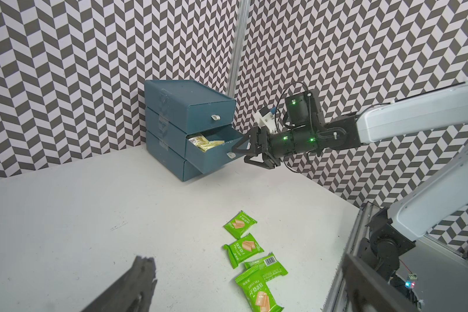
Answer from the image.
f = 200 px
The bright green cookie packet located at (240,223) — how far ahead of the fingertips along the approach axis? About 302 mm.
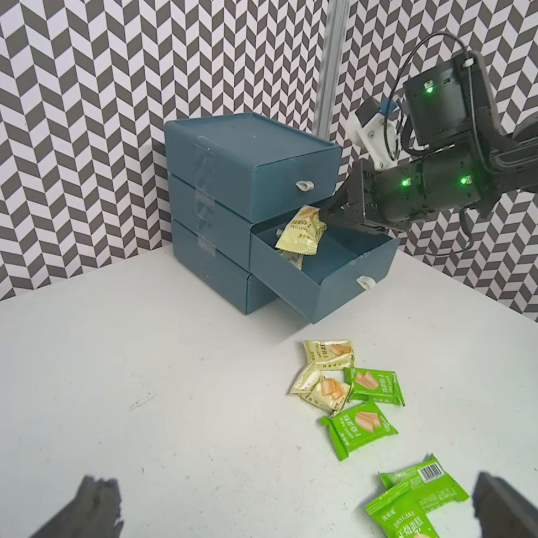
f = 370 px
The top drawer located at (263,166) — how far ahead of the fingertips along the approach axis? About 423 mm.
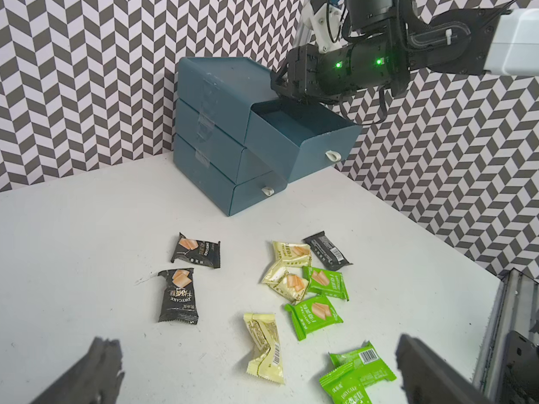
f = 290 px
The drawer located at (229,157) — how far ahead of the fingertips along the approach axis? About 416 mm.
